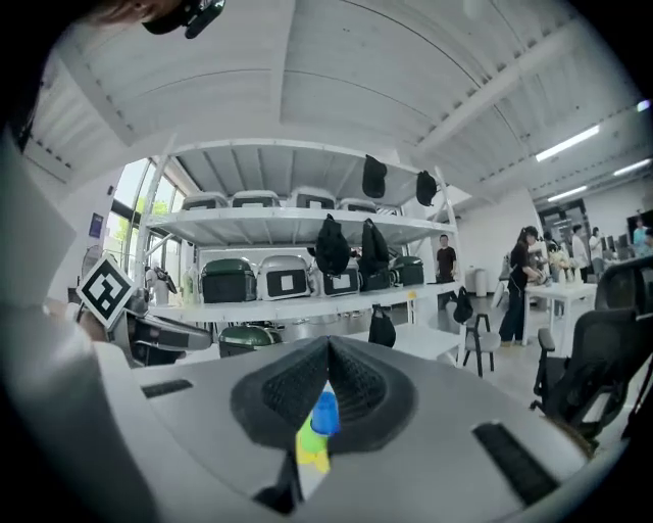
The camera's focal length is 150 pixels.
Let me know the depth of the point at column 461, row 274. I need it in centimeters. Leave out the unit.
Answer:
96.3
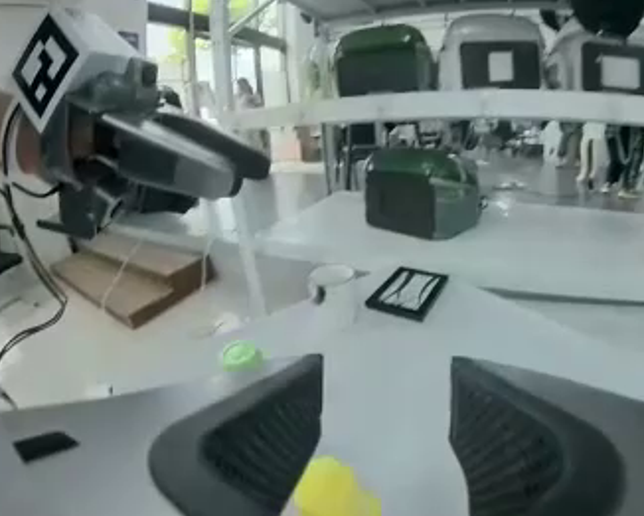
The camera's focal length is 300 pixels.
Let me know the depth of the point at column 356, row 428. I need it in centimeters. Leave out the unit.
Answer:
33.3
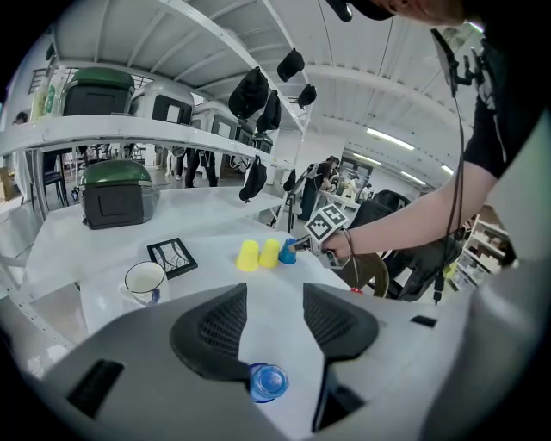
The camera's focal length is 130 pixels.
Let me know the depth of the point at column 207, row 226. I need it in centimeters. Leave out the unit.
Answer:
60.7
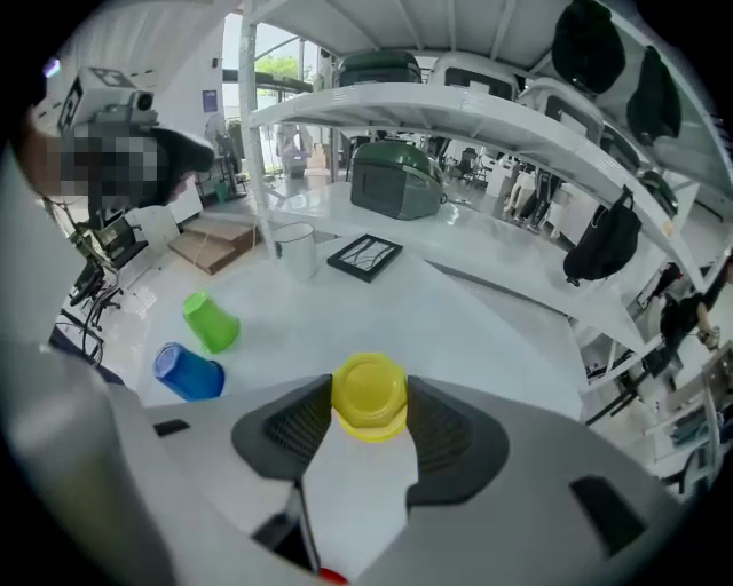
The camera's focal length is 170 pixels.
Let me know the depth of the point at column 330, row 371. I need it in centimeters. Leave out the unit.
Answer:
20.8
